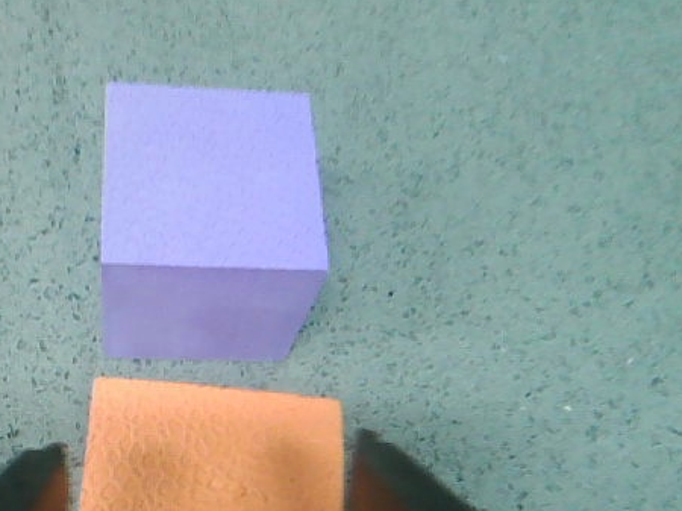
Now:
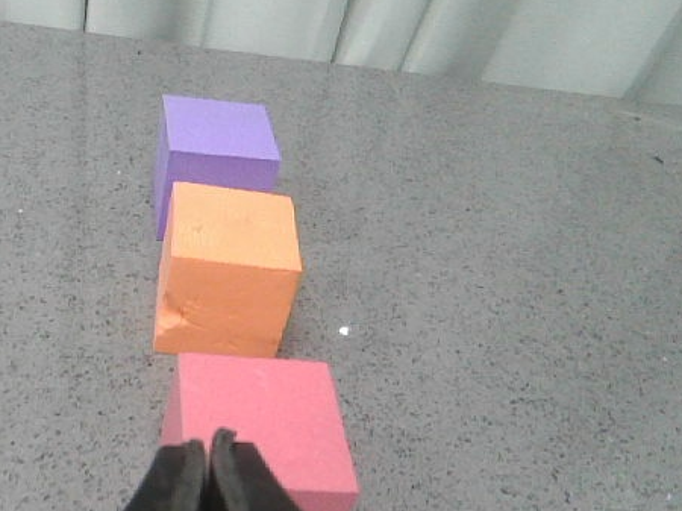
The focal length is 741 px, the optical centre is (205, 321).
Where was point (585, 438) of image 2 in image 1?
out of view
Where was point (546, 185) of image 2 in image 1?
out of view
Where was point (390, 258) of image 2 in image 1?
[520, 373]
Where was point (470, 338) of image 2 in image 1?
out of view
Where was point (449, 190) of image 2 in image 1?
[635, 187]
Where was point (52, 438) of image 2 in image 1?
out of view
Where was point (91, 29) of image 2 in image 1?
out of view
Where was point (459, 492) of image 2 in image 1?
out of view
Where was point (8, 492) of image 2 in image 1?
out of view
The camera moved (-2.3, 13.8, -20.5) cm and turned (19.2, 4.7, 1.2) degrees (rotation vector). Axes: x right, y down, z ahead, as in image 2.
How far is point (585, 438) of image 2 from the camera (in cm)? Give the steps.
In image 1: out of view, so can't triangulate
Estimated depth ≈ 36.5 cm
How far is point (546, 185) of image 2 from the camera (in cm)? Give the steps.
In image 1: out of view, so can't triangulate
Estimated depth ≈ 54.6 cm
